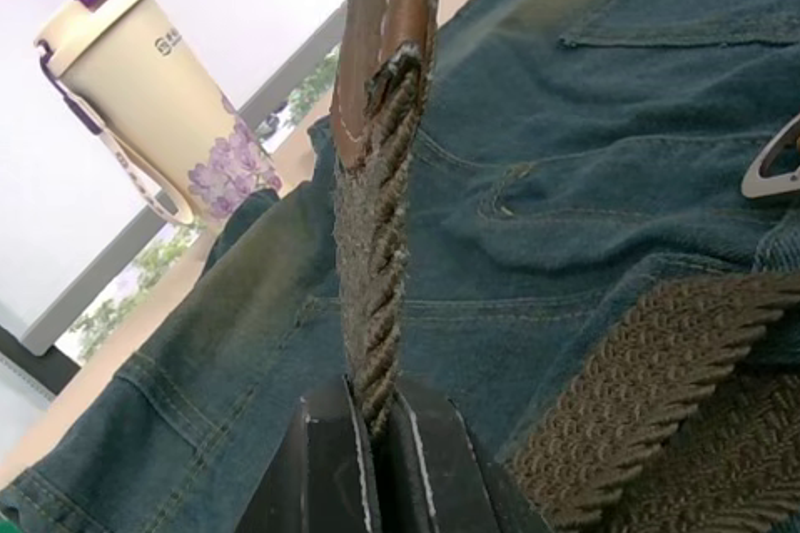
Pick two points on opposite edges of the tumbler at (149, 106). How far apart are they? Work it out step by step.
Physical span ≈ 7.7 cm
Edge pixels: (103, 140), (204, 68)
Span in the image = sqrt((204 - 103)^2 + (140 - 68)^2) = 124 px
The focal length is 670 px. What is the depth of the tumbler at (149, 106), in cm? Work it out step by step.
Depth = focal length * physical span / span in the image = 670 * 7.7 / 124 = 41.6 cm
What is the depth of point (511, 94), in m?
0.332
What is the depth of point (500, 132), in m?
0.314
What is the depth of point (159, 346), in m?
0.316
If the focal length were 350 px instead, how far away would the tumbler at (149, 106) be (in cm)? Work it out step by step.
Depth = focal length * physical span / span in the image = 350 * 7.7 / 124 = 21.7 cm
